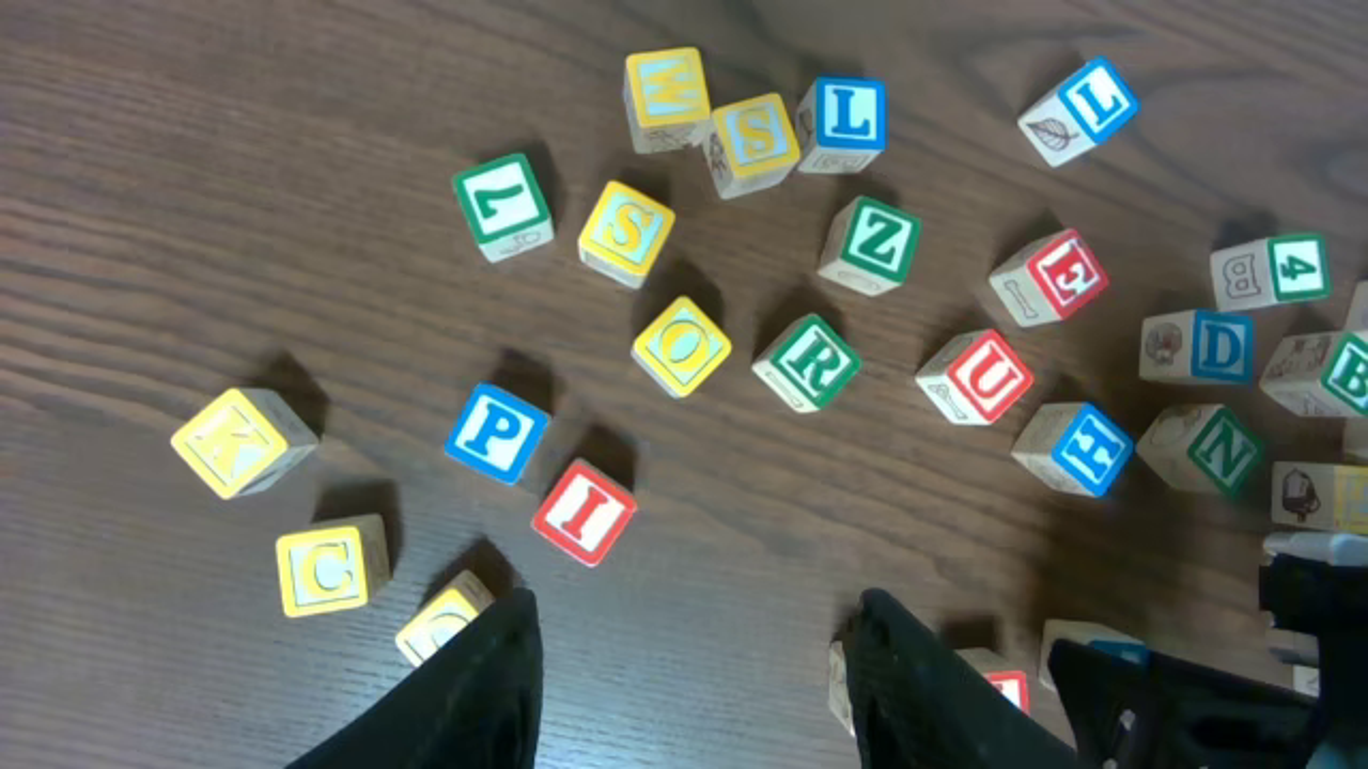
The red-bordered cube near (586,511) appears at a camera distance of 0.266 m.
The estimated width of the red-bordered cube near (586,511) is 0.029 m.
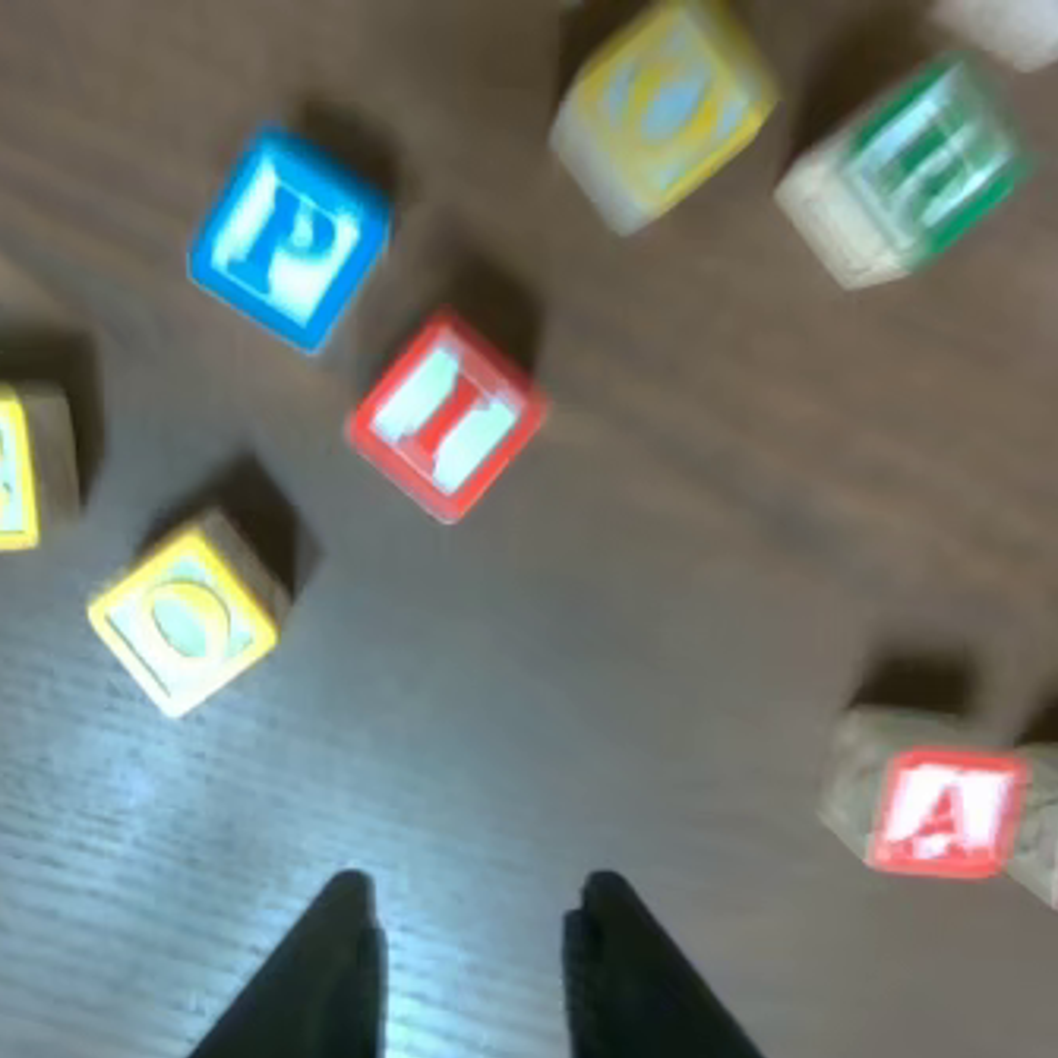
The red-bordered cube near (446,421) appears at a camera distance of 0.208 m.
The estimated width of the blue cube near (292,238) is 0.031 m.
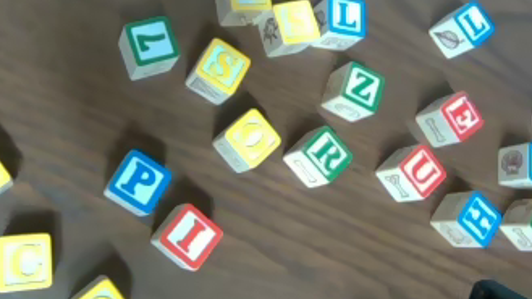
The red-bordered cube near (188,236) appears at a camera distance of 0.320 m.
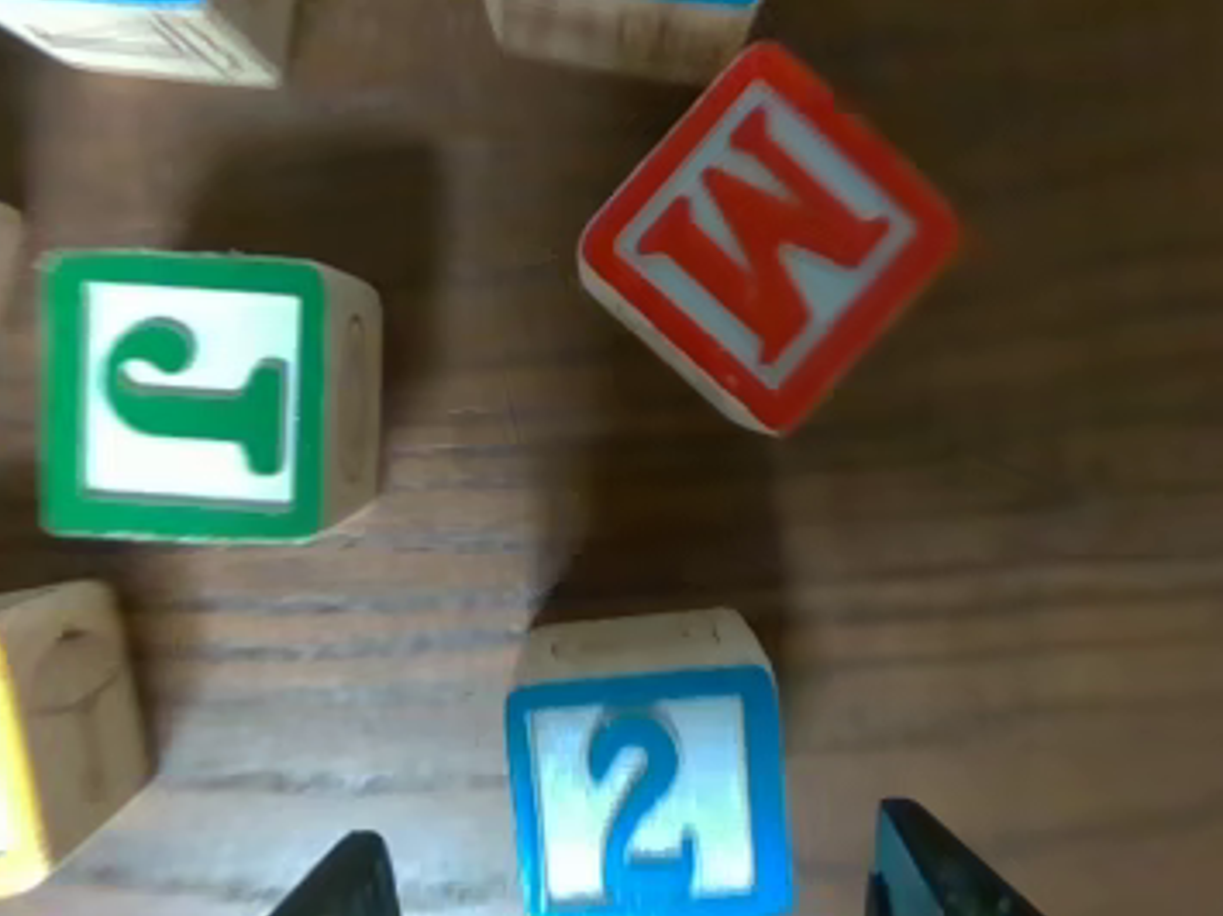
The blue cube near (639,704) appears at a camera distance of 0.121 m.
